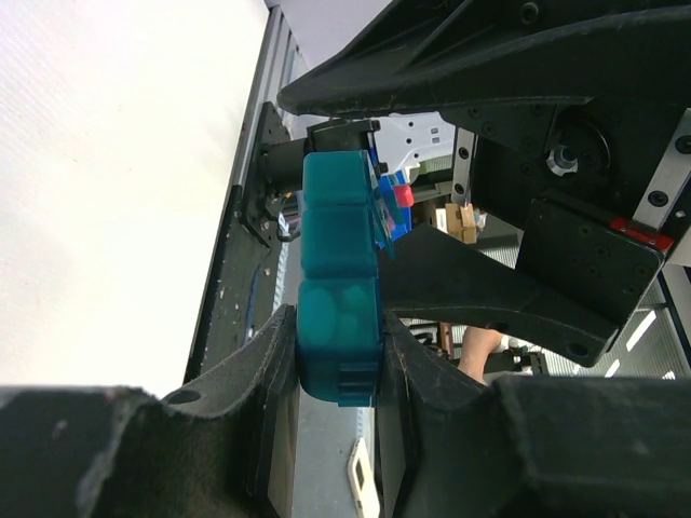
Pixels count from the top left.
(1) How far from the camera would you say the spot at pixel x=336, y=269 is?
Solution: 124 mm
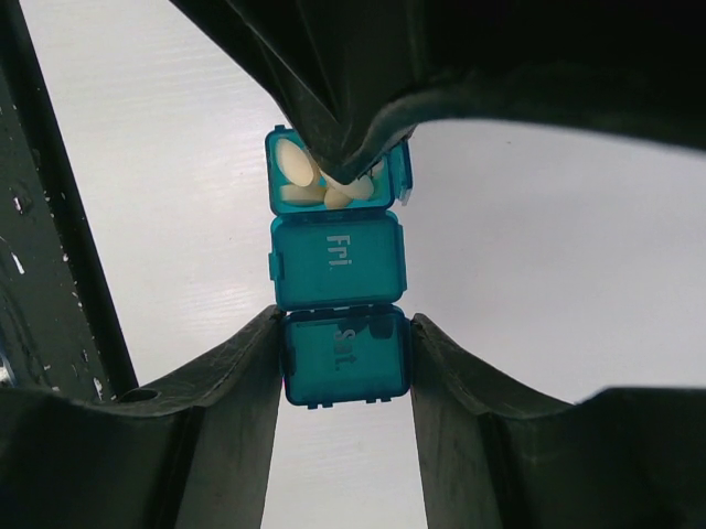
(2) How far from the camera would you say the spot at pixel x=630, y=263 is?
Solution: 274 mm
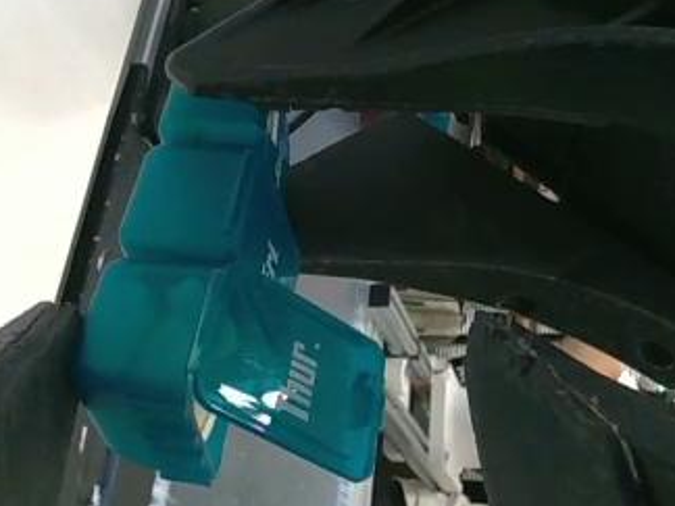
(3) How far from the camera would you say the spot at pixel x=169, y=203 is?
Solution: 150 mm
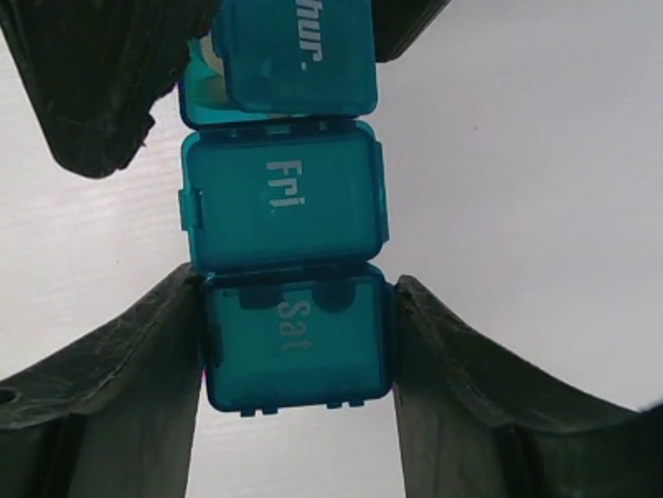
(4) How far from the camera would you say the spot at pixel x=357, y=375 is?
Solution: 131 mm
